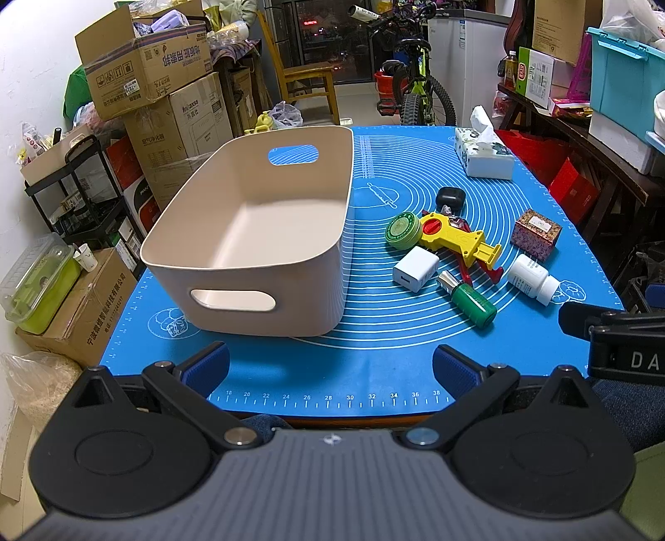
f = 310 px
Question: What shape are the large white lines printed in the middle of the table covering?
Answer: Concentric circles

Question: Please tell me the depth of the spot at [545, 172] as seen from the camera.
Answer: The camera is separated from the spot at [545, 172] by 1005 millimetres.

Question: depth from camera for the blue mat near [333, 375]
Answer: The distance from the camera to the blue mat near [333, 375] is 283 millimetres.

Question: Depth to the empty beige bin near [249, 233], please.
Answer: The camera is separated from the empty beige bin near [249, 233] by 451 millimetres.

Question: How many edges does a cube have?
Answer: Twelve edges

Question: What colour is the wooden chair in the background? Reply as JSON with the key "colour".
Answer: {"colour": "yellow"}

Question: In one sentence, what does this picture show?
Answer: A robot gripper's view of a table in a cluttered room, with an empty beige bin and several small items, including a yellow toy and a white bottle, on a blue mat.

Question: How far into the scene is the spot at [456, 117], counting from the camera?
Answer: The camera's distance to the spot at [456, 117] comes out to 1516 millimetres.

